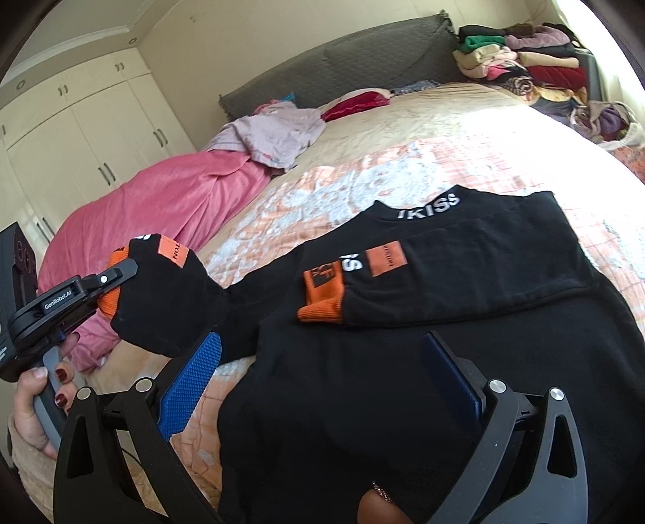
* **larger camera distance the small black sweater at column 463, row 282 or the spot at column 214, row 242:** spot at column 214, row 242
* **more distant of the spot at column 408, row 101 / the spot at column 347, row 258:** spot at column 408, row 101
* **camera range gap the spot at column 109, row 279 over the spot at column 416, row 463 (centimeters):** 3.6
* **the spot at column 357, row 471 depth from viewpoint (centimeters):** 12.9
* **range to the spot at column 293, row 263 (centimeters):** 35.4
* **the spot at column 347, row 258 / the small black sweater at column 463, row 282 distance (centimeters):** 14.1
